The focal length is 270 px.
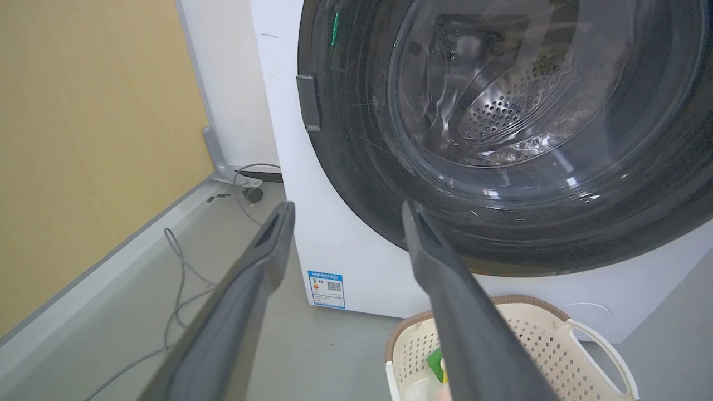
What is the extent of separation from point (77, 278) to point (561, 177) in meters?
0.997

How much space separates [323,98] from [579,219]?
1.126 feet

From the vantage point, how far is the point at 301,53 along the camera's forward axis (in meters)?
0.285

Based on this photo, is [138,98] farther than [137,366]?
Yes

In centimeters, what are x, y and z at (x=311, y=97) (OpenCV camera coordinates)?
(-4.7, -10.6, 30.1)

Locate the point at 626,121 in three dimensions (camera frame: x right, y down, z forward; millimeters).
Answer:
(321, -86, 303)

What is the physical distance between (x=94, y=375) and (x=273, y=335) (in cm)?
36.4

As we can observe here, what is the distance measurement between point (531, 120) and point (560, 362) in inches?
14.84

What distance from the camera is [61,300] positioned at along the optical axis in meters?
0.615

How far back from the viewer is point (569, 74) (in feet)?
1.014

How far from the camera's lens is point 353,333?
1.854 feet

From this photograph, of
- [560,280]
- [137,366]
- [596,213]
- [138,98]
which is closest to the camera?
[596,213]

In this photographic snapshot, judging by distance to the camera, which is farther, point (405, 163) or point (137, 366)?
point (137, 366)

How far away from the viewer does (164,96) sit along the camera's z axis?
778mm

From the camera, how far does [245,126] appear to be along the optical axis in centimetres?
98.0

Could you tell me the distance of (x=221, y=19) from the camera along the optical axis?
790 millimetres

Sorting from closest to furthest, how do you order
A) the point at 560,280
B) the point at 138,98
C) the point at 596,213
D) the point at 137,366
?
the point at 596,213 < the point at 560,280 < the point at 137,366 < the point at 138,98

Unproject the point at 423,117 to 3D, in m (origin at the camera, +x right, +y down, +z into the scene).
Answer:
(0.094, -0.103, 0.365)

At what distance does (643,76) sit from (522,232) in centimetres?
21.8

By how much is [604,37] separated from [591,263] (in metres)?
0.268

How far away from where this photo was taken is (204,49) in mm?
846

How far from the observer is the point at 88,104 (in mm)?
587

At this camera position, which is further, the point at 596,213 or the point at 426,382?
the point at 426,382
